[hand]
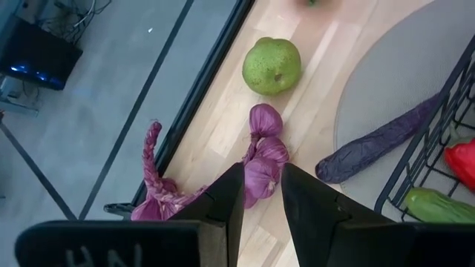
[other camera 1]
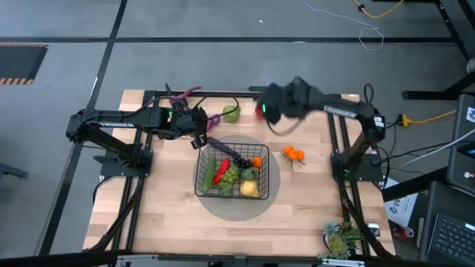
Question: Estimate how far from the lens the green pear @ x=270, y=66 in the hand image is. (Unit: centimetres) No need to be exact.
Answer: 31 cm

